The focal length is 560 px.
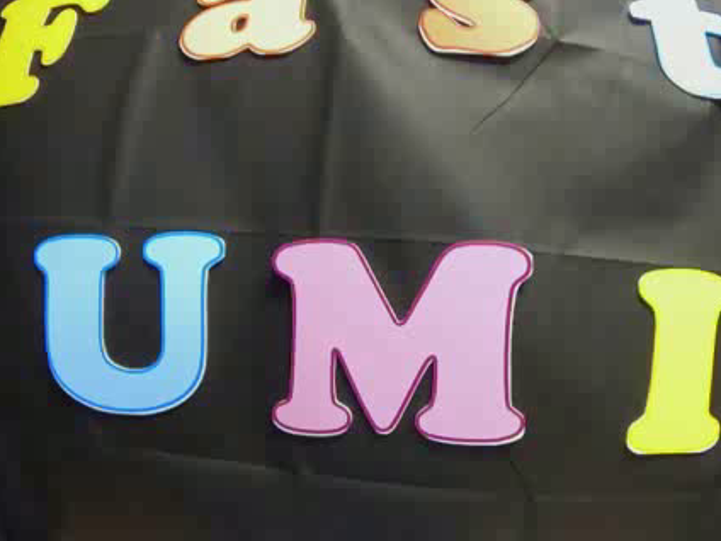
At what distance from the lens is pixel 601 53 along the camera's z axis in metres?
0.810

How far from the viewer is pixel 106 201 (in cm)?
79.4

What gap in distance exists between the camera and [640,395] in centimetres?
68.6

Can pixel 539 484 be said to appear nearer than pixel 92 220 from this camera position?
Yes

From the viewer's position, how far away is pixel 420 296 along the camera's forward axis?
725 millimetres

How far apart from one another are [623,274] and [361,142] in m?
0.439

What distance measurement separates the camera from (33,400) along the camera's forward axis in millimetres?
769

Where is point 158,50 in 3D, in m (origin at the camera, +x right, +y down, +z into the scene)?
(-0.360, -0.448, 0.848)

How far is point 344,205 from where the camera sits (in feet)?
2.515

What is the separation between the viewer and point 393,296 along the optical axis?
2.402ft

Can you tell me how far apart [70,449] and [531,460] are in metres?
0.729

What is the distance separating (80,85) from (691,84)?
1083mm

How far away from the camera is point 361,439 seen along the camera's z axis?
0.718 meters

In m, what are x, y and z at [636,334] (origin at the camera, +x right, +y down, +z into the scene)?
(0.393, 0.097, 0.699)

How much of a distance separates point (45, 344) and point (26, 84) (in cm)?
55.3

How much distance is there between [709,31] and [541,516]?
41.66 inches

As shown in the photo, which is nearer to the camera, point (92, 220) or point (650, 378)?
point (650, 378)

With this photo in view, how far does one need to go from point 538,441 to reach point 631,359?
0.190 m

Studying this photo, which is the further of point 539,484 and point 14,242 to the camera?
point 14,242

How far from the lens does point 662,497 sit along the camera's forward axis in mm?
667

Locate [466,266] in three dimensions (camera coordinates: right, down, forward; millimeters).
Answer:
(143, -8, 726)
